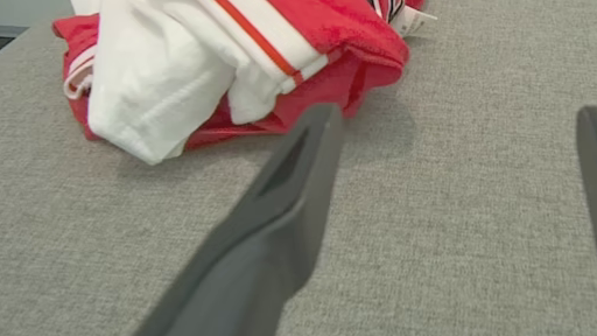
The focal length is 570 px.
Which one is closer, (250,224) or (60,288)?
(250,224)

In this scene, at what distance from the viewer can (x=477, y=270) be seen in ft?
0.64

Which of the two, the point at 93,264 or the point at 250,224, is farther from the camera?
the point at 93,264

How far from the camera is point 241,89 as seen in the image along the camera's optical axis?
0.724 feet

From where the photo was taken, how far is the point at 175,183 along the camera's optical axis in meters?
0.25

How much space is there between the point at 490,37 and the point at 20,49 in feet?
0.91

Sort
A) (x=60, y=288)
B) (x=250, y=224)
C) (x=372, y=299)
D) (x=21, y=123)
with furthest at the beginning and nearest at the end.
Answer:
(x=21, y=123), (x=60, y=288), (x=372, y=299), (x=250, y=224)

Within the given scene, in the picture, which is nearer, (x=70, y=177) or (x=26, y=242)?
(x=26, y=242)

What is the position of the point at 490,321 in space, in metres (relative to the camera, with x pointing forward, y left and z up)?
(0.183, -0.062, -0.050)

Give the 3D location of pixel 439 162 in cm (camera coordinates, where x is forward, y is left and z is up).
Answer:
(23.2, -5.7, 0.2)

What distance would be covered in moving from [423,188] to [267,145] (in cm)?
7.1

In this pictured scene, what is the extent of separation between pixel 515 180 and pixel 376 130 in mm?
65

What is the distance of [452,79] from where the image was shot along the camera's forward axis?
0.883 feet

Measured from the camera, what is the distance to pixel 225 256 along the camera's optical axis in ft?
0.26

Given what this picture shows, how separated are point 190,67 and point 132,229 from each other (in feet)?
0.21

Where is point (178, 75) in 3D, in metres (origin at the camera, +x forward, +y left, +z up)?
(0.229, 0.044, 0.036)

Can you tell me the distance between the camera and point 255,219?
84mm

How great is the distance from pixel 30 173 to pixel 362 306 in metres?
0.16

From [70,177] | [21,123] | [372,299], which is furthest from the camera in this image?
[21,123]

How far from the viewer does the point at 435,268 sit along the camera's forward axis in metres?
0.20

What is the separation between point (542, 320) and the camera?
0.18 metres

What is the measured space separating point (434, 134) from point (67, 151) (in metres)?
0.16

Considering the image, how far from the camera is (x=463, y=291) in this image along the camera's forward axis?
0.19 meters
